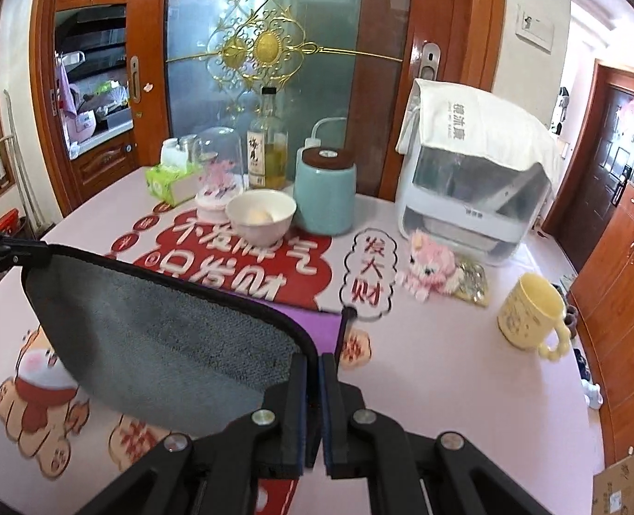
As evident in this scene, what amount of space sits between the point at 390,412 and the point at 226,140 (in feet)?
1.63

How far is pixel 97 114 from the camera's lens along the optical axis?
3.717 ft

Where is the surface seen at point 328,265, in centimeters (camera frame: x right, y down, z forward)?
(1.8, 1.2, 44.2)

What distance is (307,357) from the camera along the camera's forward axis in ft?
0.38

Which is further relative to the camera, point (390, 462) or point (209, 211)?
point (209, 211)

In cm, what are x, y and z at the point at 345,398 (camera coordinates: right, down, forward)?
(0.9, 4.5, 8.3)

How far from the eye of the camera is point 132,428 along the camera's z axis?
8.33 inches

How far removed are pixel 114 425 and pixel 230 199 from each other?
40.6 centimetres

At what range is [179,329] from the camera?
14.2cm

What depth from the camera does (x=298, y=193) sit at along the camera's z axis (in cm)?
46.8

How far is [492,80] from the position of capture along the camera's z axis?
1.340 feet

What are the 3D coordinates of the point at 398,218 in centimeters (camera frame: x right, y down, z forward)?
(14.9, -7.3, 50.1)

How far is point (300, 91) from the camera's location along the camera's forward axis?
56.7cm

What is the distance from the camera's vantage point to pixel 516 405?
0.865ft

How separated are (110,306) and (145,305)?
40 mm

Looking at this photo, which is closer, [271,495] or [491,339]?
[271,495]

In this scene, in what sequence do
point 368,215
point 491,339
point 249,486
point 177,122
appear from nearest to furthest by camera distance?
1. point 249,486
2. point 491,339
3. point 368,215
4. point 177,122

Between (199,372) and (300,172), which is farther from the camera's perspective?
(300,172)

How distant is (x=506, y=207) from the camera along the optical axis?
40.5cm

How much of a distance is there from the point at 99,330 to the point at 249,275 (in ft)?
0.84

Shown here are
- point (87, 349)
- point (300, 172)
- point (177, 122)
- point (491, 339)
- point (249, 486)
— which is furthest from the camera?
point (177, 122)

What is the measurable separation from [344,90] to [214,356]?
602mm

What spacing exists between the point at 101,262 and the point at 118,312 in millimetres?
39
